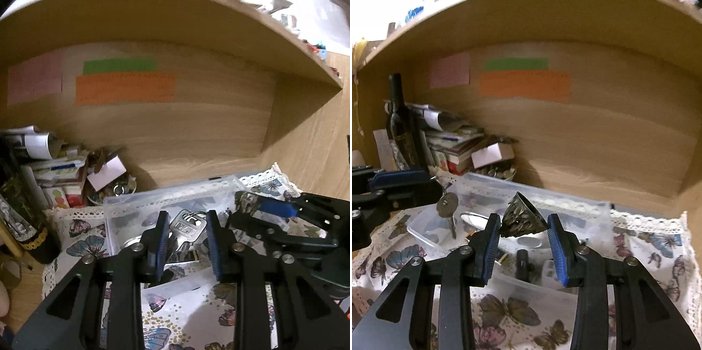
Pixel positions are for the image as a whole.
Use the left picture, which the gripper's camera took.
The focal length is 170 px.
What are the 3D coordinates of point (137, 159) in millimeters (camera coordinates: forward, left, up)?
(380, 88, 36)

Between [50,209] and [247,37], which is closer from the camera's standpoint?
[247,37]

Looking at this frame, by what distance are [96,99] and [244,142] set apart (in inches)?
16.33

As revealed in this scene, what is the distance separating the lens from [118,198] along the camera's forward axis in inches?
10.11

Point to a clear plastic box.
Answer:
[124, 202]

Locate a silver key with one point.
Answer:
[188,227]

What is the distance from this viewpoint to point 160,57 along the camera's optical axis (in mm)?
270

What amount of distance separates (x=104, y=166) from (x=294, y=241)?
11.76 inches

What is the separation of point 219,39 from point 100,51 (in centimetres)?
21.6

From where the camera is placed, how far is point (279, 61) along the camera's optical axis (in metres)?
0.222

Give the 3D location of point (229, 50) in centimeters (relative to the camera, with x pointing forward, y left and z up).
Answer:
(26.5, -11.0, 26.3)

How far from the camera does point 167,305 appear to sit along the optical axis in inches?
6.87

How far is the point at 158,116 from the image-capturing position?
343mm

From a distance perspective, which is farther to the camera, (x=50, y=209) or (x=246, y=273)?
(x=50, y=209)

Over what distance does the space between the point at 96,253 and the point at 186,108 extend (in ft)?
1.118

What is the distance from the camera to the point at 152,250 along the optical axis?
0.264 ft

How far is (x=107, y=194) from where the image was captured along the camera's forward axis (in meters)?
0.299

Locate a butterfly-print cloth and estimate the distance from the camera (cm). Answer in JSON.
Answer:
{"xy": [188, 309], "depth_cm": 17.0}

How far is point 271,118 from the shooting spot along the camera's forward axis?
1.419 ft

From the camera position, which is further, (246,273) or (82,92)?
(82,92)
